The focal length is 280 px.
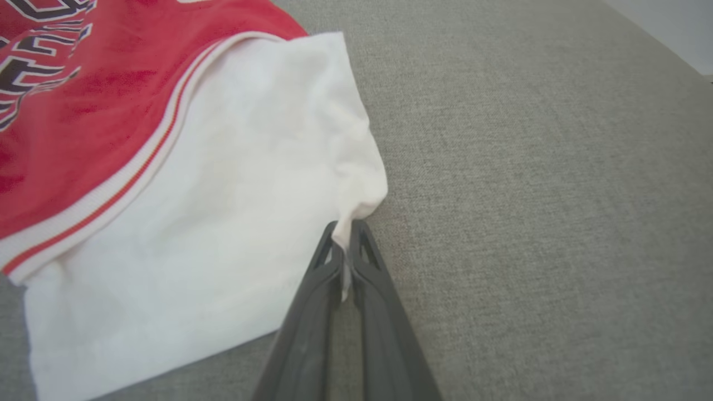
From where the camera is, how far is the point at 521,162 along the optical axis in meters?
0.122

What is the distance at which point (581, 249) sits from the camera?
0.104 m

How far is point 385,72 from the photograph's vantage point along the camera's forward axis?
0.498ft

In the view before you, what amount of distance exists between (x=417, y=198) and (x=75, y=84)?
0.583 feet

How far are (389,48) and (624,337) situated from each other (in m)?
0.180

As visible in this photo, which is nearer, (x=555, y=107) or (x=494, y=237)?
(x=494, y=237)

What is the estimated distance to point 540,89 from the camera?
146 mm

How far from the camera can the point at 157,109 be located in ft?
0.397

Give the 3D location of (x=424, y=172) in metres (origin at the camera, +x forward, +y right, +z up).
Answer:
(0.119, 0.029, 0.022)

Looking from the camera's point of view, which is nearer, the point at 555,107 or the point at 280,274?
the point at 280,274

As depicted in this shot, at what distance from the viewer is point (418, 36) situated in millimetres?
171

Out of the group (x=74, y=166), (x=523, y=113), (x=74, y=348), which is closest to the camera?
(x=74, y=348)

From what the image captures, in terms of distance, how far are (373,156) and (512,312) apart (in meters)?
0.079

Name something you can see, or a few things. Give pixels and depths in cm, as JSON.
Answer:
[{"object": "white sleeve", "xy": [211, 211], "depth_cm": 10.6}]

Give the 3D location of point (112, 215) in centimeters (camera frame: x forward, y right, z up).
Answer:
(10.4, -9.7, 0.2)

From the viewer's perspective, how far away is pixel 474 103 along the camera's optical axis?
14.0 centimetres

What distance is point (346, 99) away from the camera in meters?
0.113

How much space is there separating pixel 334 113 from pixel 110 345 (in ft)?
0.385
